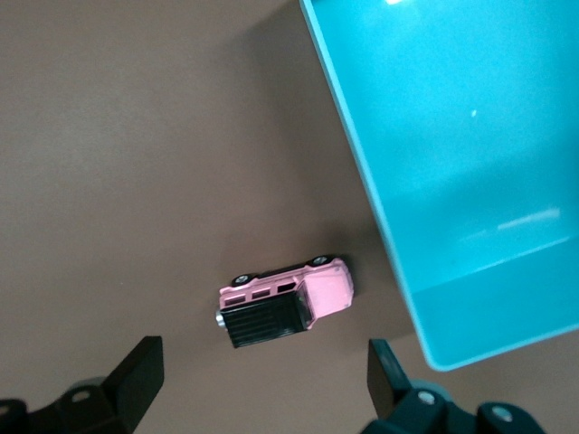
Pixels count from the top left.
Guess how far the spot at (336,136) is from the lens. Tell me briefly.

Measured from the camera, the spot at (336,136) is 29.7cm away.

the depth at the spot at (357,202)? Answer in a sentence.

Relative to the camera, the spot at (357,202) sits at a depth of 31.4cm.

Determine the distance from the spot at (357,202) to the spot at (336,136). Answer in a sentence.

Between the spot at (357,202) and the spot at (336,136), the distance is 6.1cm.

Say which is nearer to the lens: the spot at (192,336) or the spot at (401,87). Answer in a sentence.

The spot at (192,336) and the spot at (401,87) differ in depth, and the closer of them is the spot at (401,87).

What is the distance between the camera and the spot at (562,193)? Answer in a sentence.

The camera sees the spot at (562,193) at a depth of 31.6cm.

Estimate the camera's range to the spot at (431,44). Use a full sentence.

The distance between the camera and the spot at (431,44) comes out to 27.9cm.

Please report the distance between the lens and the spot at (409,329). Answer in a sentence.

Seen from the camera, the spot at (409,329) lies at a depth of 35.2cm.

